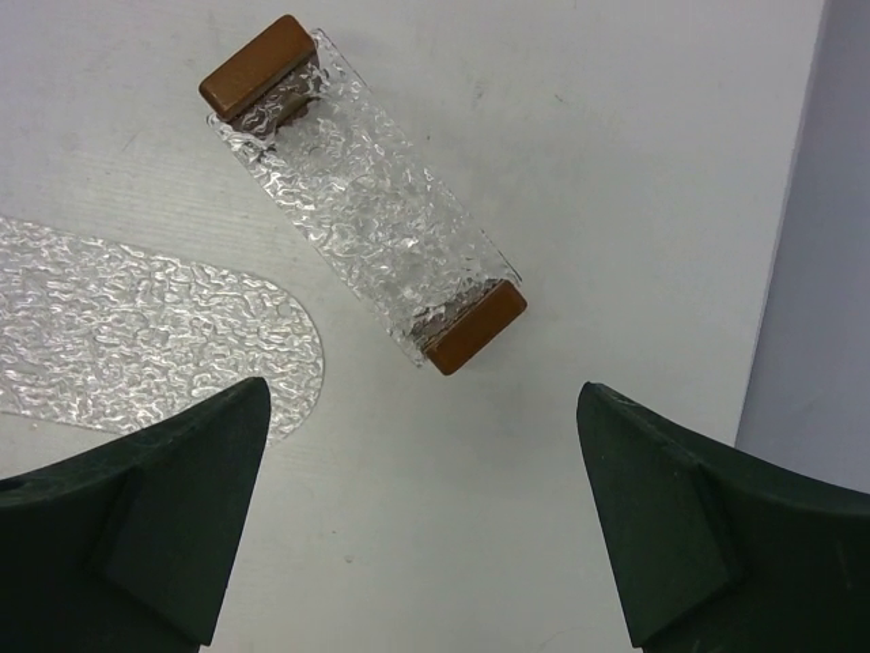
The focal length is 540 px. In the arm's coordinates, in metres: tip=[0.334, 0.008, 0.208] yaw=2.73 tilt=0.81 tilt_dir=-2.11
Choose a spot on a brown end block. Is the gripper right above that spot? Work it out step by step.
Brown end block: pixel (503, 305)
Going straight down, the gripper lands at: (385, 331)
Error right in the picture ≈ 0.059 m
Error up in the picture ≈ 0.020 m
Picture right, in the arm's axes = (cos(yaw), sin(yaw)) = (cos(2.73), sin(2.73)) = (-0.916, 0.400)
Picture up, in the arm's axes = (-sin(yaw), cos(yaw)) = (-0.400, -0.916)
Move = error right * picture right + error up * picture up = 0.059 * (-0.916, 0.400) + 0.020 * (-0.400, -0.916) = (-0.062, 0.005) m
New position = tip + move = (0.334, 0.008) + (-0.062, 0.005) = (0.272, 0.013) m
Length of the move = sqrt((-0.062)^2 + 0.005^2) = 0.062 m
Lined up (within 0.02 m)? 0.062 >= 0.02, so no
